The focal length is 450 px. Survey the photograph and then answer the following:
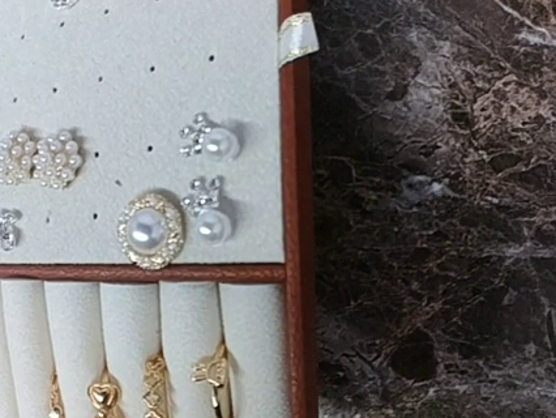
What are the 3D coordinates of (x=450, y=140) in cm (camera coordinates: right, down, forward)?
(5.7, -2.3, 14.0)

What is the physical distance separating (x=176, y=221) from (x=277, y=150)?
0.03m

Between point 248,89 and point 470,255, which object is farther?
point 470,255

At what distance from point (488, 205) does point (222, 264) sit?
93 millimetres

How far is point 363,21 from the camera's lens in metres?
0.15

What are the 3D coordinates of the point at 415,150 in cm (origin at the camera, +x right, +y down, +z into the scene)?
(4.5, -1.9, 14.1)

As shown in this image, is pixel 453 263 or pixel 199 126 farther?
pixel 453 263

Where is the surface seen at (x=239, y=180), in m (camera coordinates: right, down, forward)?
(-0.008, -0.006, 0.090)

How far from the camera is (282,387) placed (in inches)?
3.46

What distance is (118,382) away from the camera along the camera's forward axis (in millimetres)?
93

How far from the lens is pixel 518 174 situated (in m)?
0.14

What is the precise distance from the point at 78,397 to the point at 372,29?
145mm

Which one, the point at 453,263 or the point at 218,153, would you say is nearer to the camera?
the point at 218,153

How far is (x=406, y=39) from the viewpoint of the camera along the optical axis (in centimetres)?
14.5

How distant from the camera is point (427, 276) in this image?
13.8 centimetres

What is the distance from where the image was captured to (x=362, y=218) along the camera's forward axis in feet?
0.47

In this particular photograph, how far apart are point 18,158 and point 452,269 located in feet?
0.43

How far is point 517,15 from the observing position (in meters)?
0.14

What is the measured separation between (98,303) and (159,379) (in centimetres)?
2.2

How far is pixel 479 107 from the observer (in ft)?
0.45
